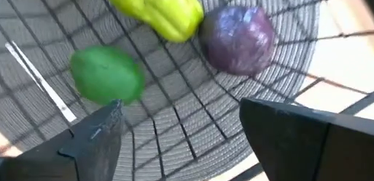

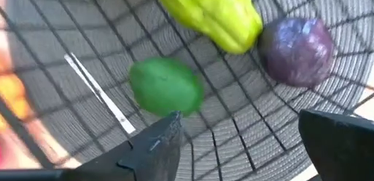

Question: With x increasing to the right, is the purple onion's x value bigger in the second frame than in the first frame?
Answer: yes

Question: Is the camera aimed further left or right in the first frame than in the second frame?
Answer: right

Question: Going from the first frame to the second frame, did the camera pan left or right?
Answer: left

